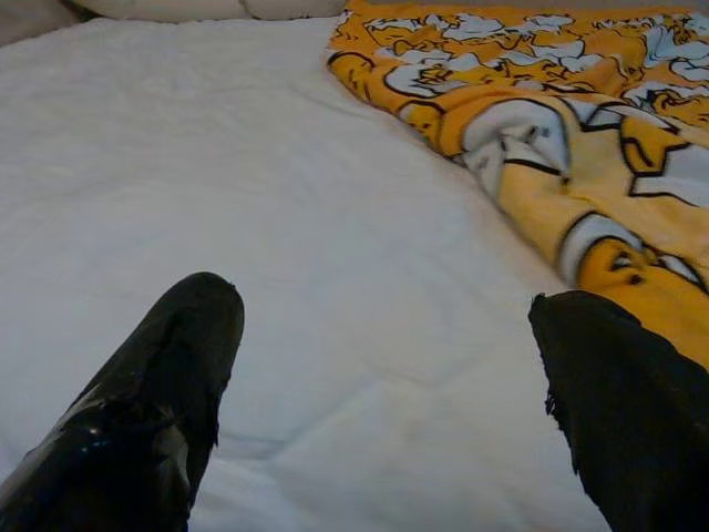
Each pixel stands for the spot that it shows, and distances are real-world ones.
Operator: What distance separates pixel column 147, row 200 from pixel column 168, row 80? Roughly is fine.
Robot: 16 inches
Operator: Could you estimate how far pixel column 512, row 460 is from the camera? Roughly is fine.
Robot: 10 inches
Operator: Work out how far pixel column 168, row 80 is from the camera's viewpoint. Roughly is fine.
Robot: 30 inches
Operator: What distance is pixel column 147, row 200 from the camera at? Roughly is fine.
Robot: 18 inches
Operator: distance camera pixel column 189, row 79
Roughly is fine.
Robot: 30 inches
